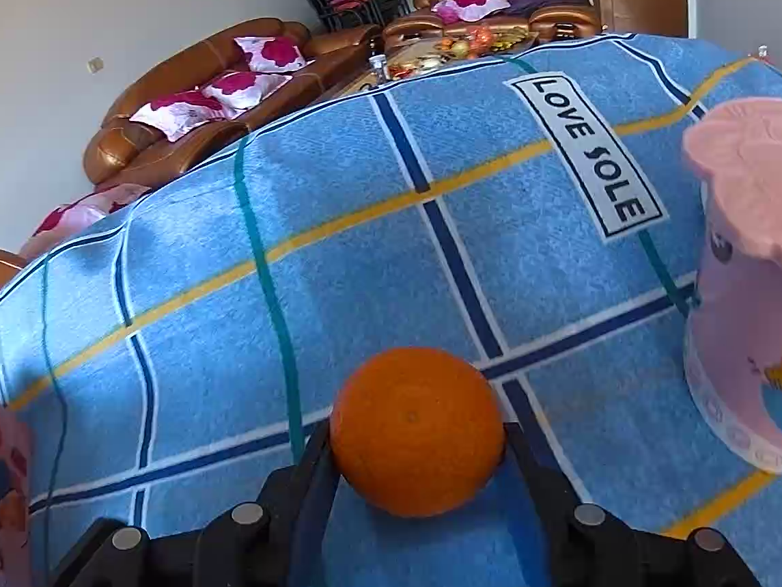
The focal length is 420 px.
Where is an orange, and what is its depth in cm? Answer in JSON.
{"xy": [418, 428], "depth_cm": 9.8}
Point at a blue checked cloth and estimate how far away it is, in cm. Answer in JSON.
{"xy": [341, 264], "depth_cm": 17.5}
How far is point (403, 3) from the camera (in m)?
2.879
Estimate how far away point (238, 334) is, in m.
0.179
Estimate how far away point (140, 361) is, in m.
0.181
